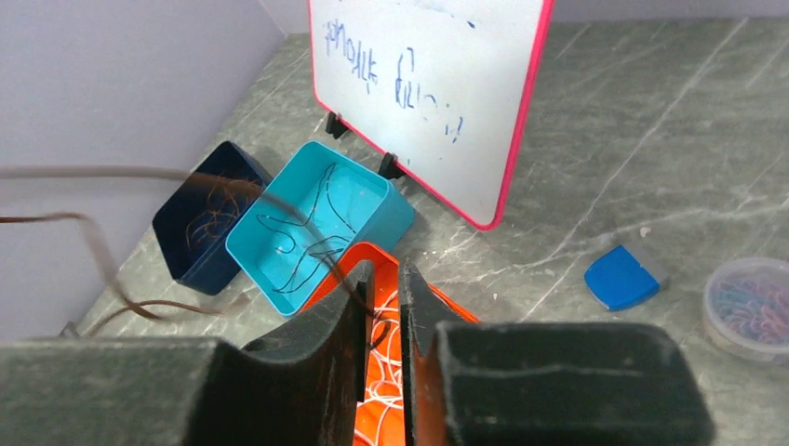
**Question:** Edge to edge, how wide is the small blue block (cm)?
**Answer:** 5.3 centimeters, roughly.

**Question:** distance from camera to the small blue block (cm)?
**Answer:** Maybe 31.7 centimeters.

**Question:** Let me know the depth of the orange tray. In cm, please.
**Answer:** Approximately 37.7 centimeters.

